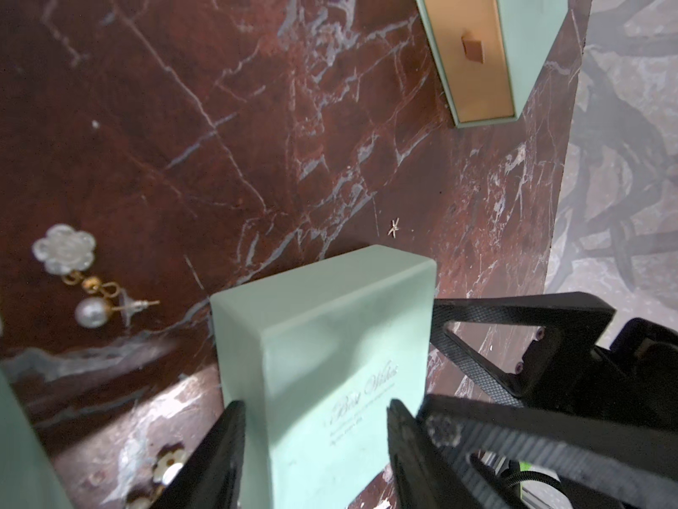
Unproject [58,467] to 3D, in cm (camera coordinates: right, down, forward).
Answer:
(-8.2, 5.8, 7.7)

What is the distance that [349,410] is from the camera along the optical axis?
0.349ft

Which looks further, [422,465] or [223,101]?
[223,101]

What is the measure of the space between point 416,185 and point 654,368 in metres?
0.124

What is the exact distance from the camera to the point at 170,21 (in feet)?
0.252

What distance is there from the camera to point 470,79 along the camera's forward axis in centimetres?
16.5

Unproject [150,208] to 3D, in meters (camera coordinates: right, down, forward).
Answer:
(-0.057, -0.013, 0.082)

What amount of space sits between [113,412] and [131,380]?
0.41 inches

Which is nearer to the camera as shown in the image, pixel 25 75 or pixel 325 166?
pixel 25 75

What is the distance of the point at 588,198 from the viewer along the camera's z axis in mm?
452

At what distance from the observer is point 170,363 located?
0.309ft

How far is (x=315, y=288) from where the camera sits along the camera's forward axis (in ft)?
0.330

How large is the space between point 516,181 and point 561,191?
0.795ft

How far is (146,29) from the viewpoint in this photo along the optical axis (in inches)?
2.89

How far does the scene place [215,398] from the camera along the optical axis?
0.109 m

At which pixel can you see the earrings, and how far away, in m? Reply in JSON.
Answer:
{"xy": [90, 282], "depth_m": 0.072}

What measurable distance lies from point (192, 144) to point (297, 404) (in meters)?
0.083

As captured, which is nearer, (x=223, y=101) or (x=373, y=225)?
(x=223, y=101)
